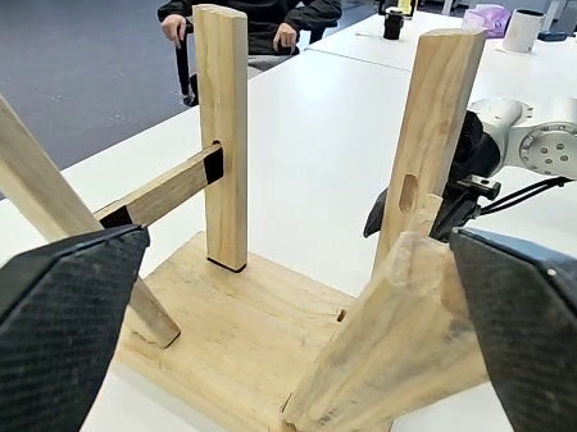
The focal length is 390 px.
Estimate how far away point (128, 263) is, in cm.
9.0
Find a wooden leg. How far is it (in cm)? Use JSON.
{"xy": [221, 39], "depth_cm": 22.6}
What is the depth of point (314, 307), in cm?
33.1
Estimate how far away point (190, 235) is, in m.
0.427
